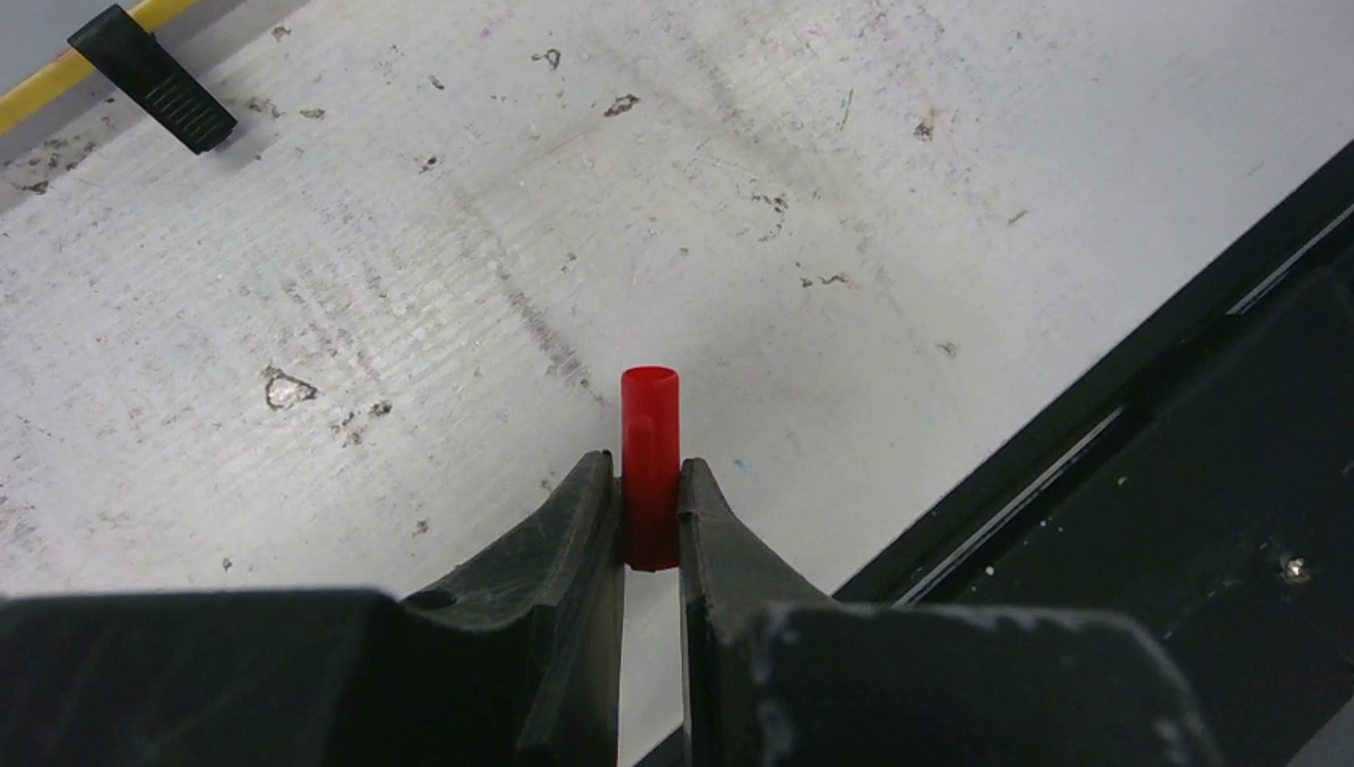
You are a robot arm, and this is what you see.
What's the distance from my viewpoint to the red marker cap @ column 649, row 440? Around 124 mm.
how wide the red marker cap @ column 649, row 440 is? Roughly 10 mm.
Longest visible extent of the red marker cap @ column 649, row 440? Best guess, 37 mm.
